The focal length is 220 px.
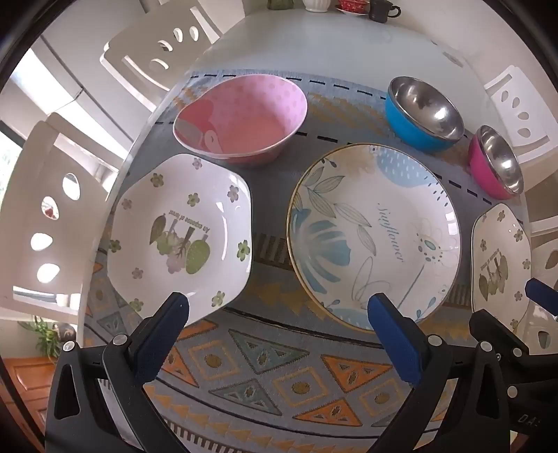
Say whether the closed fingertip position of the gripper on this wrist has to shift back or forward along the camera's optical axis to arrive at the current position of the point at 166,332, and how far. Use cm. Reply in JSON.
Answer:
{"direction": "back", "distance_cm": 5.2}

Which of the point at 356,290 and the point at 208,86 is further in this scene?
the point at 208,86

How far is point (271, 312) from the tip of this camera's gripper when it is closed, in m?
0.081

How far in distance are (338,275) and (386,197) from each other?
98mm

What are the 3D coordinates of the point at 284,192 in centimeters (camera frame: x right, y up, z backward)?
(0.8, 4.4, -23.3)

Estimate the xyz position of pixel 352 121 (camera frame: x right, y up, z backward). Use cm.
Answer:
(9.5, 14.0, -23.3)

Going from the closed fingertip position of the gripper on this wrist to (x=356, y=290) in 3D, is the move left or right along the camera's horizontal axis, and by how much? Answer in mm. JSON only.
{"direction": "right", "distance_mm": 74}

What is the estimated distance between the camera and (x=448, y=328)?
0.551 feet

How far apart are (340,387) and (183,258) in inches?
8.33

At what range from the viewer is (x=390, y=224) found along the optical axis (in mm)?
196

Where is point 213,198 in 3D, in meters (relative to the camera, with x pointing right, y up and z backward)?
(-0.067, 0.036, -0.217)

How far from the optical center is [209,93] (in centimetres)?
20.1

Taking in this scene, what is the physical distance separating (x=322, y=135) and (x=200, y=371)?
0.990 feet

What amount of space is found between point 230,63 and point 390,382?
1.718 ft

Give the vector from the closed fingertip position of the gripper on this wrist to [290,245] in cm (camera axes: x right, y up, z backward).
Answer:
(1.2, 2.4, -6.1)

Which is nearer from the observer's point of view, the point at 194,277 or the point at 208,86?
the point at 194,277

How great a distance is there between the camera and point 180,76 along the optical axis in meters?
0.294

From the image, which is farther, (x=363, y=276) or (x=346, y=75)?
(x=346, y=75)

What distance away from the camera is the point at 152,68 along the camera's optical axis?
30.8 cm

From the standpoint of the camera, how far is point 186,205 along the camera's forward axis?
21.8 cm

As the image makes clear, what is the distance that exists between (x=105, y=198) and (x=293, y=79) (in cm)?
33.0

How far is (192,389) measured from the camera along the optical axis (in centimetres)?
17.7

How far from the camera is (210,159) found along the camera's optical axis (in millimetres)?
231

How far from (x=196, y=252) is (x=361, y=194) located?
6.97 inches

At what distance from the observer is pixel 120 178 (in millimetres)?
241

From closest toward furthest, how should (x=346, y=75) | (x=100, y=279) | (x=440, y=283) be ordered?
1. (x=440, y=283)
2. (x=100, y=279)
3. (x=346, y=75)

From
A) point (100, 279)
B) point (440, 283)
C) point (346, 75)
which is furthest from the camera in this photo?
point (346, 75)
